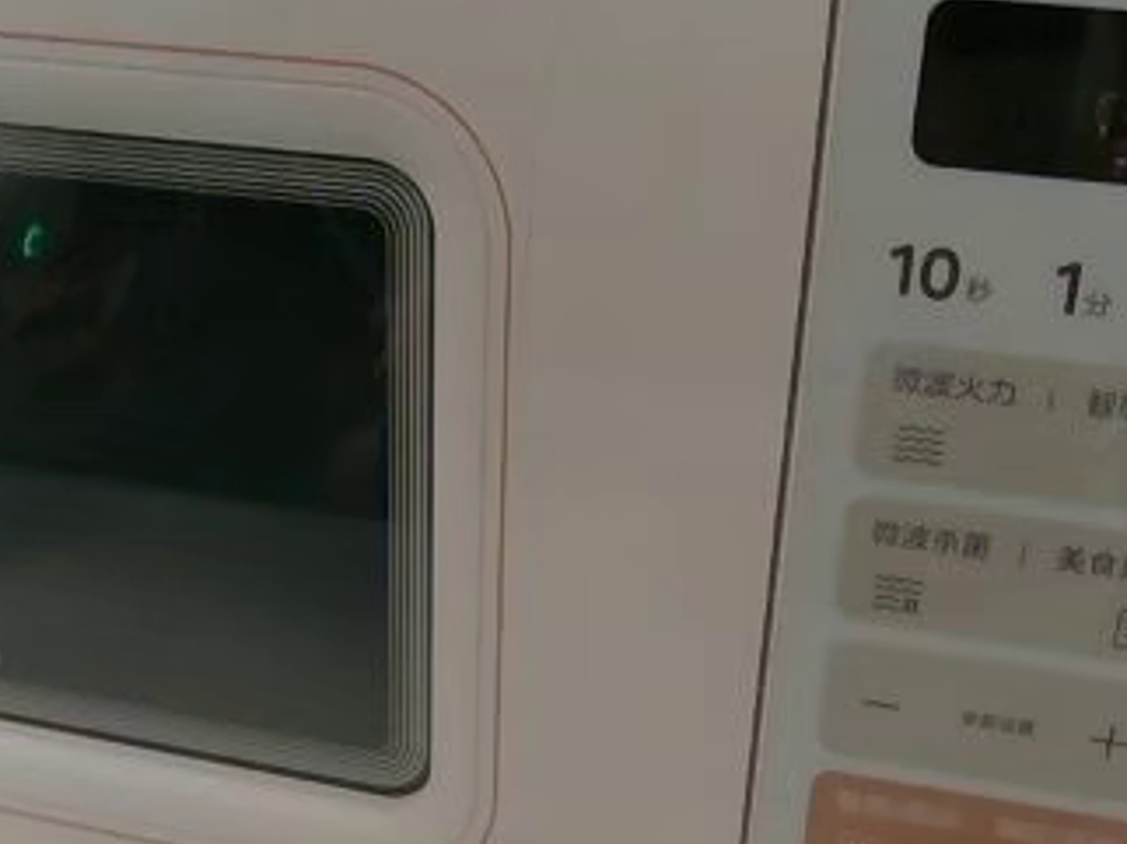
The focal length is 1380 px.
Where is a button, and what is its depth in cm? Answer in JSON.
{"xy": [1016, 726], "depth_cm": 23.7}
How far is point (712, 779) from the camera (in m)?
0.255
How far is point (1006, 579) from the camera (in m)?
0.228
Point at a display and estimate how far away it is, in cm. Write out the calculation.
Location: (1034, 89)
Endpoints: (1101, 179), (1117, 12)
Size in the image = √((1117 - 1101)² + (179 - 12)²) = 168 px
True size ≈ 2.3 cm
Distance = focal length × true size / size in the image = 1380 × 2.3 / 168 = 18.9 cm
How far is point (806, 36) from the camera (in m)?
0.205
